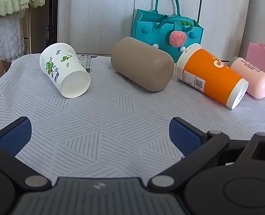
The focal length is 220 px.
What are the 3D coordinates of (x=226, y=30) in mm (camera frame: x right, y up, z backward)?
(554, 408, -1096)

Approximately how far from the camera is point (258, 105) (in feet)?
1.358

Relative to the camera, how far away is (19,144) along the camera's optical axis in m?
0.114

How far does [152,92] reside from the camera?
0.392m

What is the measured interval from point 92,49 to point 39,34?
372 millimetres

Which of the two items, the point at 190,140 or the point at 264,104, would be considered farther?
the point at 264,104

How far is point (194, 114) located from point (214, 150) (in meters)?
0.277

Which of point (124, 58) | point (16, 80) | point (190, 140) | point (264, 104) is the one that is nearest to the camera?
point (190, 140)

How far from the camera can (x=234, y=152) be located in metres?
0.094

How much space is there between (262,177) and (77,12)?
985 mm

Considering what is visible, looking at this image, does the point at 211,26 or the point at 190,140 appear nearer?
the point at 190,140

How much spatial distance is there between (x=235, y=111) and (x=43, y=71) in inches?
14.23

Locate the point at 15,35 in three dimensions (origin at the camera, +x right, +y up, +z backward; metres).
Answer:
(-0.548, 0.329, -0.865)

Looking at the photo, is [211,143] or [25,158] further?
[25,158]

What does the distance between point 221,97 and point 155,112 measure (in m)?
0.134

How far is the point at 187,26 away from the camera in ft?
2.745

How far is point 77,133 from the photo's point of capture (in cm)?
27.3

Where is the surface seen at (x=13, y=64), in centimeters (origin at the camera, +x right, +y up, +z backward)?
(-24.4, 8.4, -38.9)

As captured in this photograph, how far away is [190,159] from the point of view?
79 millimetres

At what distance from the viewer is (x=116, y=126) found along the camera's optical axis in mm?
297

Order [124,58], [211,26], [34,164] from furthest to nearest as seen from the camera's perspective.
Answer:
[211,26]
[124,58]
[34,164]

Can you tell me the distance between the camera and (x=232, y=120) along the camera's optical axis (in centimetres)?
35.2

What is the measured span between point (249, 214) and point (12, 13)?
0.818 m
